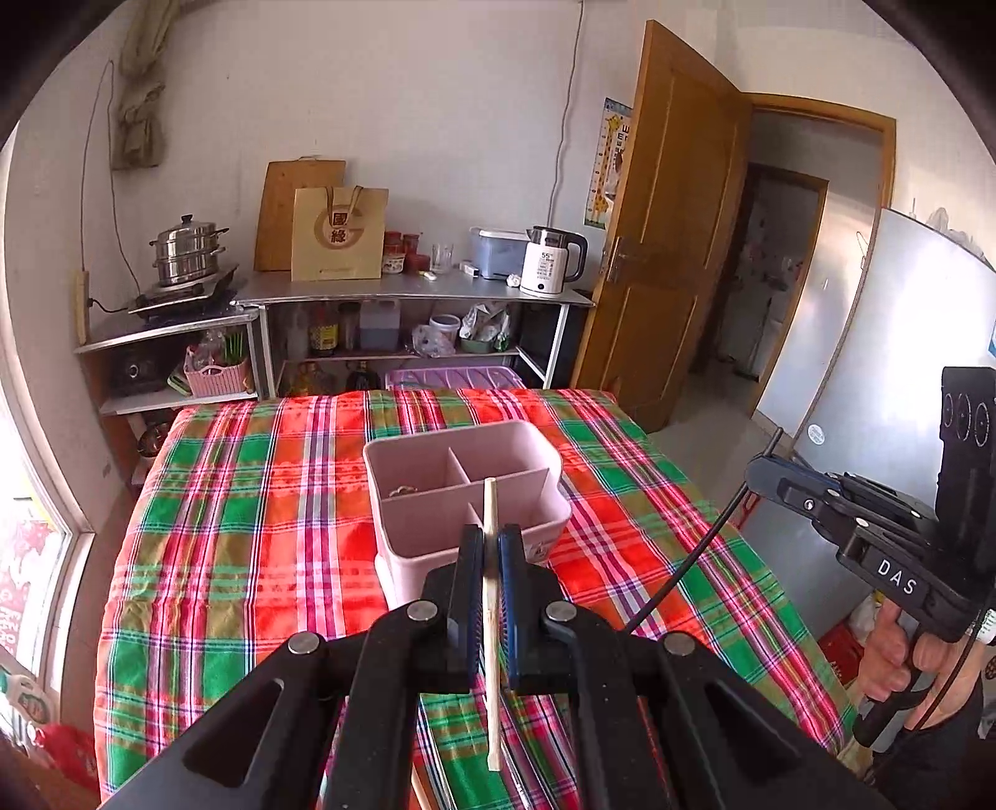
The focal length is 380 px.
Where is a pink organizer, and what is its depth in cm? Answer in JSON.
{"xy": [489, 378], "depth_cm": 152.5}
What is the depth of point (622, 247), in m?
1.215
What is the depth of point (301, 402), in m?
0.543
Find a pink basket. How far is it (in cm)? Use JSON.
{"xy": [216, 381], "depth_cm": 95.1}
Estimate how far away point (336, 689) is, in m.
0.061
